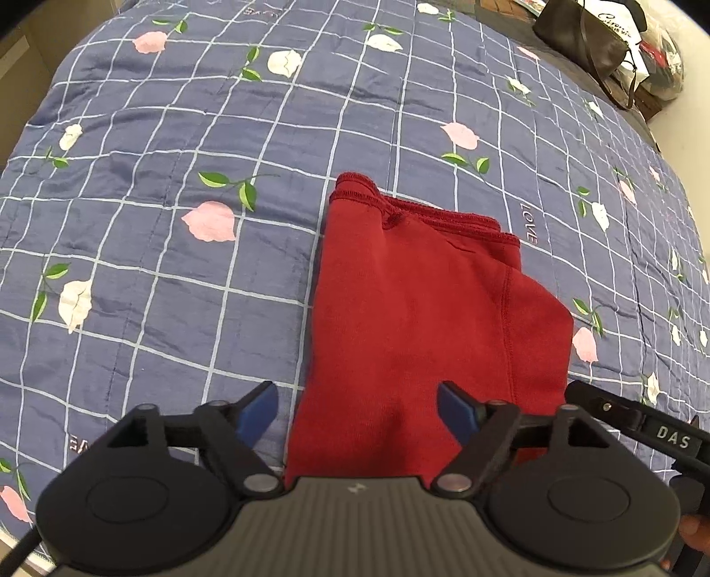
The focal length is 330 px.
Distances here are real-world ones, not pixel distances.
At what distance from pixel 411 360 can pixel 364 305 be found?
49 mm

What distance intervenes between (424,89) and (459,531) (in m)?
0.464

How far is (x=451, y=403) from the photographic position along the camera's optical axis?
0.414 feet

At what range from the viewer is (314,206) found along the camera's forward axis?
0.961 ft

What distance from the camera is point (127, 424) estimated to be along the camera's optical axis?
0.249ft

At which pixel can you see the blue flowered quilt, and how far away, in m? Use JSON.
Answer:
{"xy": [177, 266], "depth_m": 0.253}

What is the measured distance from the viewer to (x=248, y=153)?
0.953ft

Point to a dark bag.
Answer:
[585,40]

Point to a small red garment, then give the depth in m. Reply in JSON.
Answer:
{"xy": [425, 320], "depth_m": 0.240}

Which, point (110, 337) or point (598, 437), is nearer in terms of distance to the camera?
point (598, 437)

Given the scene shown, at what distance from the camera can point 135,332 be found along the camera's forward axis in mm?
230

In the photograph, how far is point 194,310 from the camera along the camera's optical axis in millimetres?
248

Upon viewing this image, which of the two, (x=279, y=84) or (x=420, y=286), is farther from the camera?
(x=279, y=84)

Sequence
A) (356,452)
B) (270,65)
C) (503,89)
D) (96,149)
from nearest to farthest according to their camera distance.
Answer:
(356,452) < (96,149) < (270,65) < (503,89)

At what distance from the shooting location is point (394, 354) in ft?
0.710

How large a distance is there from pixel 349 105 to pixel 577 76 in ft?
2.574

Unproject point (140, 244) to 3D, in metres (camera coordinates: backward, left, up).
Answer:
(-0.249, 0.198, 0.058)

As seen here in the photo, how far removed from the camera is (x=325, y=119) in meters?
0.323

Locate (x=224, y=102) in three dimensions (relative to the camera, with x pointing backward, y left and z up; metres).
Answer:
(-0.302, 0.154, 0.237)
